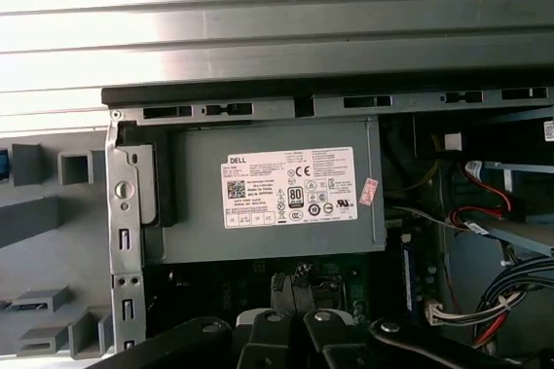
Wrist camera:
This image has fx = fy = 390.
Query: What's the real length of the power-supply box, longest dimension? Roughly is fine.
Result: Roughly 118mm.
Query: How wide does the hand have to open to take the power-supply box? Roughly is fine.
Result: Roughly 77mm.
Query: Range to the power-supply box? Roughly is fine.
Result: Roughly 223mm.
